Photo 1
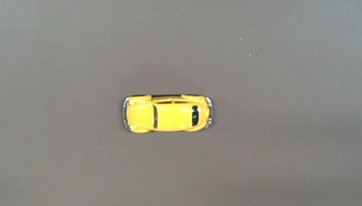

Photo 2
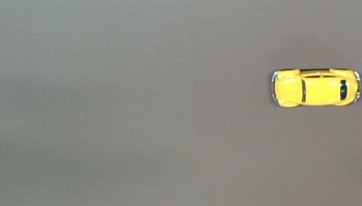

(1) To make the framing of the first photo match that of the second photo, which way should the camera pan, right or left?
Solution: left
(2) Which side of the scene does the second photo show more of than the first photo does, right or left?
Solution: left
